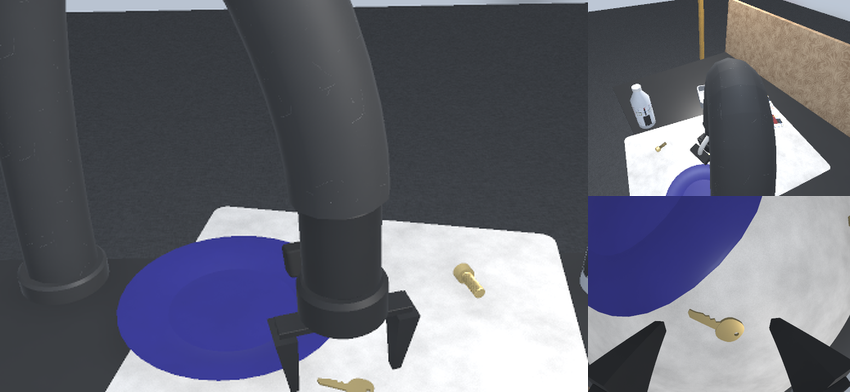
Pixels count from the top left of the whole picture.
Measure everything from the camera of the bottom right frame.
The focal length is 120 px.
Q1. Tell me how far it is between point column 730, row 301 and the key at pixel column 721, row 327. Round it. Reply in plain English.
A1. 2 cm or so.

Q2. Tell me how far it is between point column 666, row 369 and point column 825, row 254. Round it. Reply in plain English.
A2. 21 cm or so.

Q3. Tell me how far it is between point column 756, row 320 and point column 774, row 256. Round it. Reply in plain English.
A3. 5 cm or so.

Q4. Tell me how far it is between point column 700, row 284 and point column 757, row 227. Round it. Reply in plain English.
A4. 6 cm or so.

